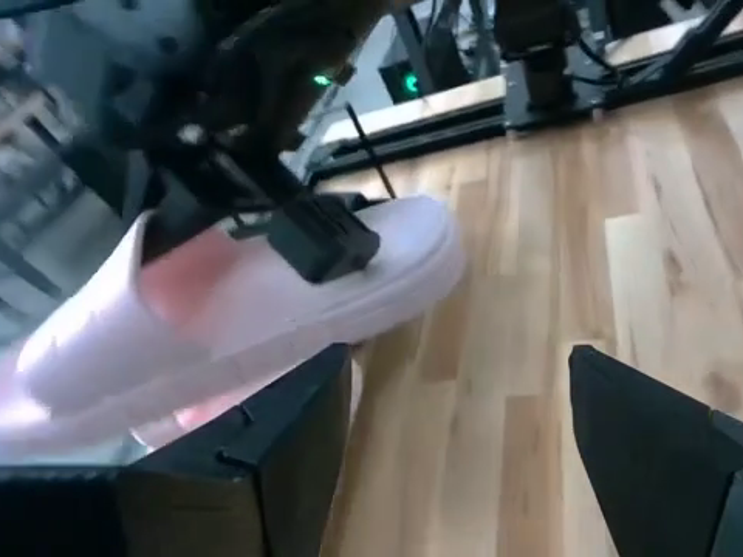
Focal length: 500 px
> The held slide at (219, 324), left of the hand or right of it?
Looks like left.
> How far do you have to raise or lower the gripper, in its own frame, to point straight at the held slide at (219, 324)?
Move 1.5 inches down.
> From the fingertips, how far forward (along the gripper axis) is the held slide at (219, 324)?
The held slide at (219, 324) is 4.2 inches ahead.
